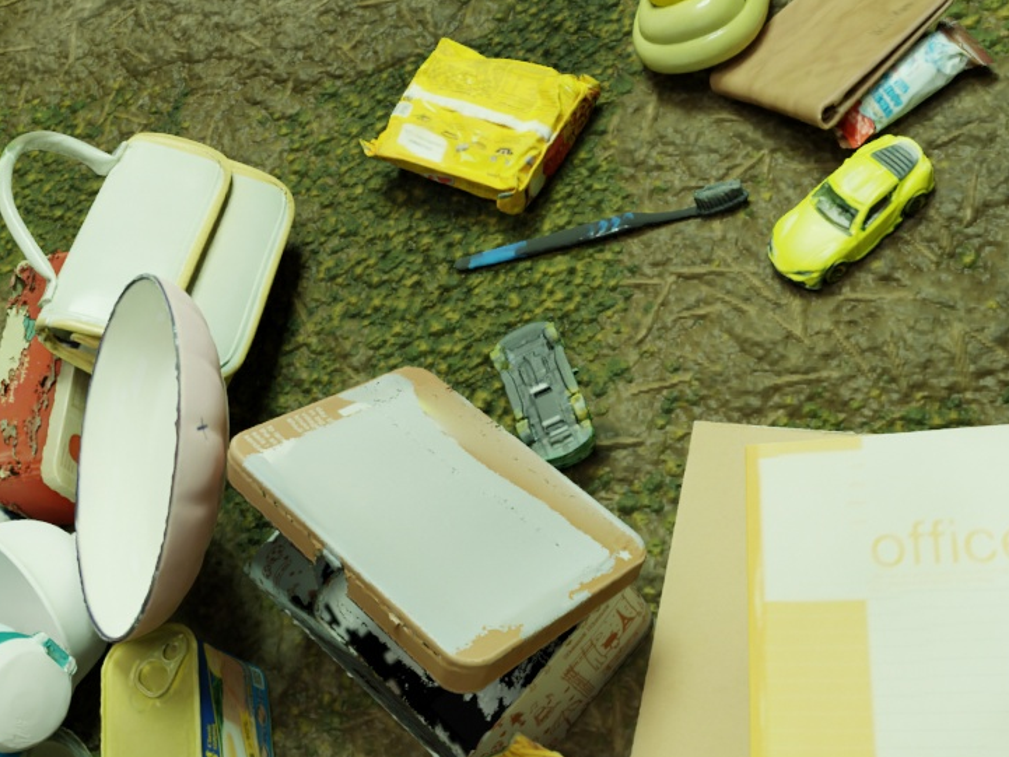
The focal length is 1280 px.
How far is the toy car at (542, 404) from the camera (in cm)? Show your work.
Opposite edges: (519, 327), (569, 467)
Real span across the view ≈ 8.5 cm
Span in pixels = √((569 - 519)² + (467 - 327)²) = 149 px
Distance = focal length × real span / span in pixels = 1280 × 8.5 / 149 = 73.0 cm
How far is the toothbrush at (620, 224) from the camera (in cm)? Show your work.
Opposite edges: (462, 270), (746, 190)
Real span across the view ≈ 18.0 cm
Span in pixels = √((746 - 462)² + (270 - 190)²) = 295 px
Distance = focal length × real span / span in pixels = 1280 × 18.0 / 295 = 78.1 cm
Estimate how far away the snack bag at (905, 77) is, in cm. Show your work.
Opposite edges: (837, 138), (983, 47)
Real span across the view ≈ 10.1 cm
Span in pixels = √((983 - 837)² + (138 - 47)²) = 172 px
Distance = focal length × real span / span in pixels = 1280 × 10.1 / 172 = 75.2 cm
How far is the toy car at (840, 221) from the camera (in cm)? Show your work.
Opposite edges: (779, 273), (921, 147)
Real span across the view ≈ 10.7 cm
Span in pixels = √((921 - 779)² + (273 - 147)²) = 190 px
Distance = focal length × real span / span in pixels = 1280 × 10.7 / 190 = 72.1 cm
